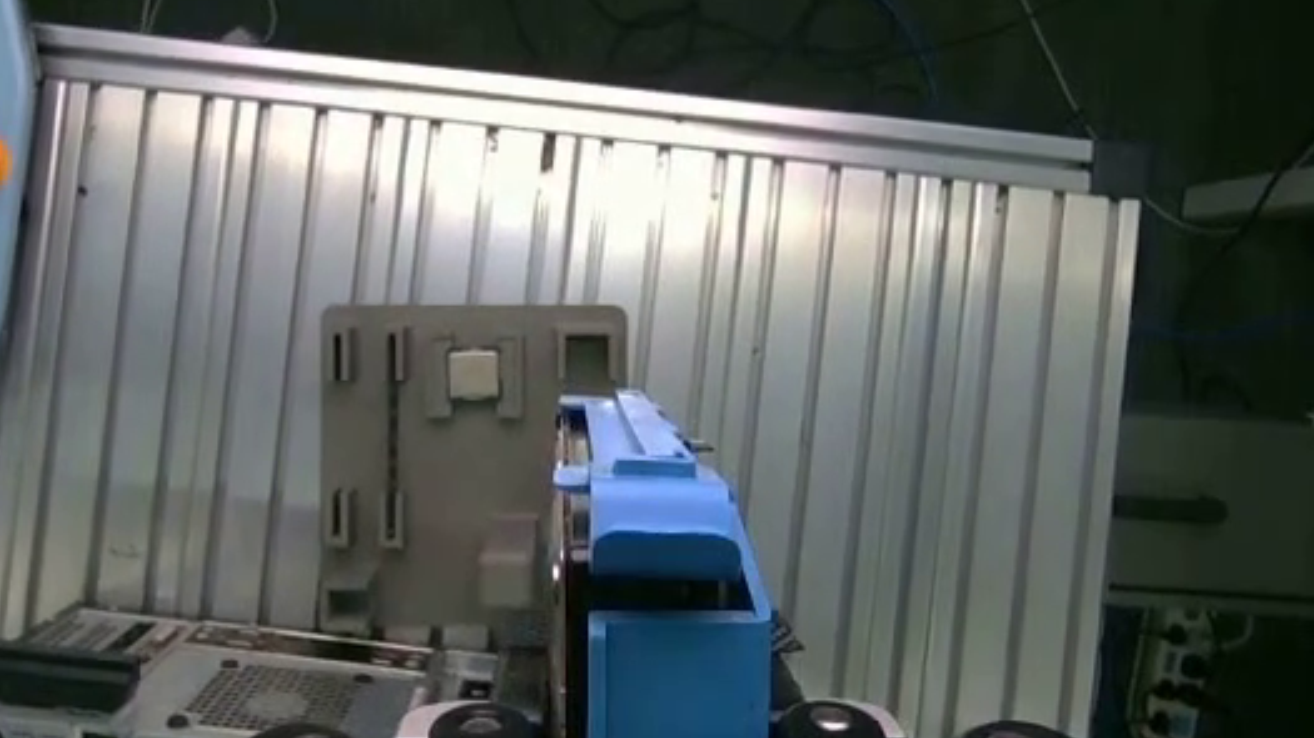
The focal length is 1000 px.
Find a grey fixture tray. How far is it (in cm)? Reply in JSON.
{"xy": [379, 489], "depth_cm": 66.9}
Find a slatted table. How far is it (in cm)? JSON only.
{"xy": [904, 411], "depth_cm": 68.8}
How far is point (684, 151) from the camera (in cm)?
69.2
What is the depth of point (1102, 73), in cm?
152.9
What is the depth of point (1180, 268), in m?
1.52
